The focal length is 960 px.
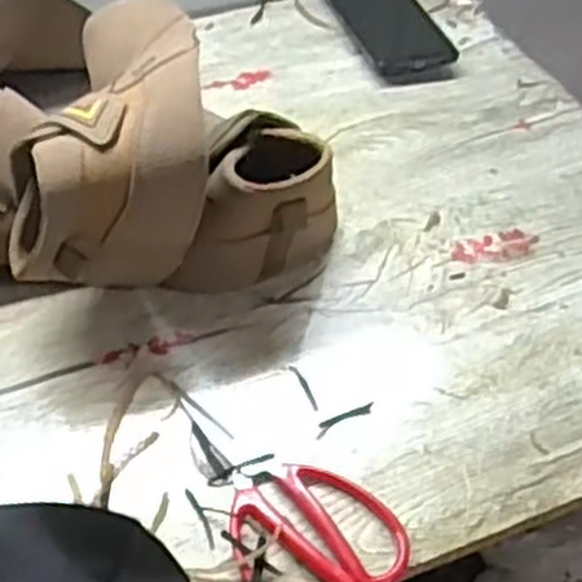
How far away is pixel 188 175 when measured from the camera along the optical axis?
1.984 feet

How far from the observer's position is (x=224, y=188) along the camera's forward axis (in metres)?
0.643

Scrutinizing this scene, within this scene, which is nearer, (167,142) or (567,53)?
(167,142)

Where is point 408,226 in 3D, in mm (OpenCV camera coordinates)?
(94, -51, 789)

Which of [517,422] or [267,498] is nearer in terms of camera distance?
[267,498]

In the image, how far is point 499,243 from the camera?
2.570ft

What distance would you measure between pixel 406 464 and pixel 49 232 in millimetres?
269

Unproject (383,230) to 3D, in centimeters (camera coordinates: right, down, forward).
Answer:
(7.3, -4.7, 77.9)

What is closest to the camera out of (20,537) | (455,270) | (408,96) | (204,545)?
(20,537)

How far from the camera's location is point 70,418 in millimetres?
607

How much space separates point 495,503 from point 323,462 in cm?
11.0

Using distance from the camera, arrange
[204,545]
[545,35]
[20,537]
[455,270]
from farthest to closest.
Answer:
[545,35]
[455,270]
[204,545]
[20,537]

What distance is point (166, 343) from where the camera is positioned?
0.665 metres

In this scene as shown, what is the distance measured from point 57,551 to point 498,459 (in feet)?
1.001

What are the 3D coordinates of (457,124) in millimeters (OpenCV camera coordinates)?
(149, -149, 897)

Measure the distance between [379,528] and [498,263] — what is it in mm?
275

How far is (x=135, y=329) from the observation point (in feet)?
2.197

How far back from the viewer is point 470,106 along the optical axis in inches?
36.06

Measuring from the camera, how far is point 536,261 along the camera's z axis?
0.771 m

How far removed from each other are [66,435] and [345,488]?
7.08 inches

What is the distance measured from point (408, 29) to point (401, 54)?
0.054m

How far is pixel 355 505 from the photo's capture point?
58.3 cm

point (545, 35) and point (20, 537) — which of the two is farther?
point (545, 35)
